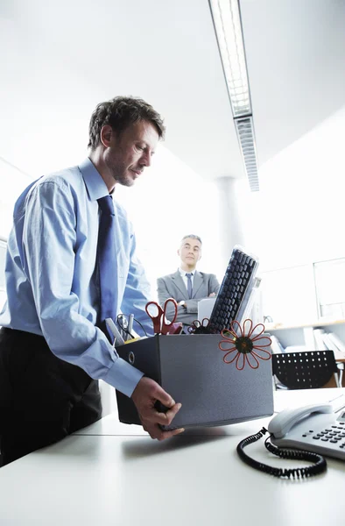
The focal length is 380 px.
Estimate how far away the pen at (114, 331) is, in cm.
93.5
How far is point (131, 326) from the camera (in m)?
1.036
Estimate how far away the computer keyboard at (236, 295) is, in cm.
96.9
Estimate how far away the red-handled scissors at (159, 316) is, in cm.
86.2
